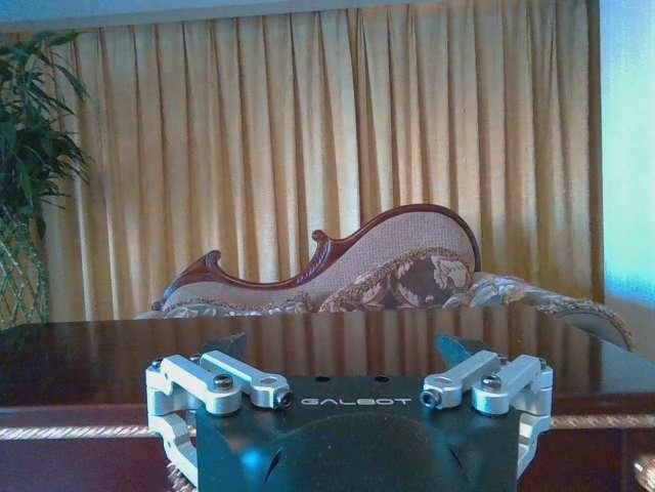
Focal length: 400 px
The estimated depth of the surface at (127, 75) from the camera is 103.2 inches.
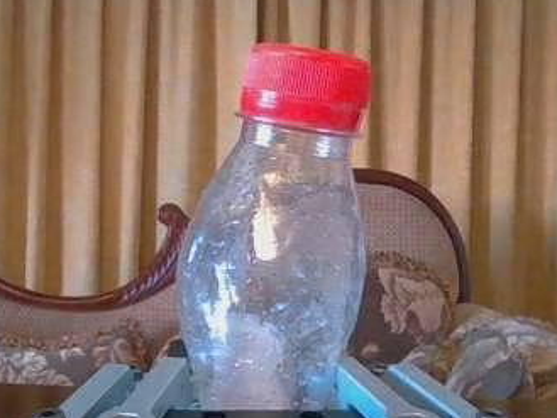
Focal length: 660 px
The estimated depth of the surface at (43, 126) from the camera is 91.0 inches.
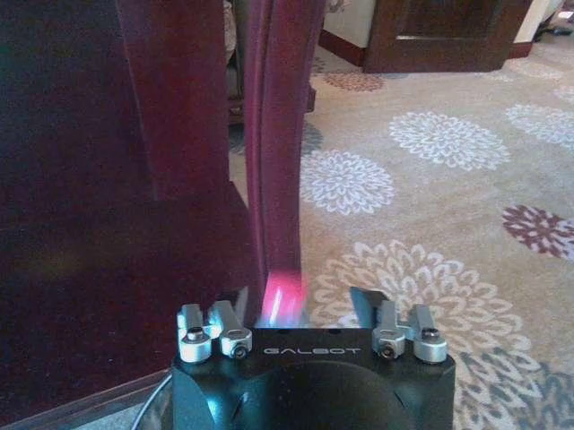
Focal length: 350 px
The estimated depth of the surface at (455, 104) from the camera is 62.1 inches.
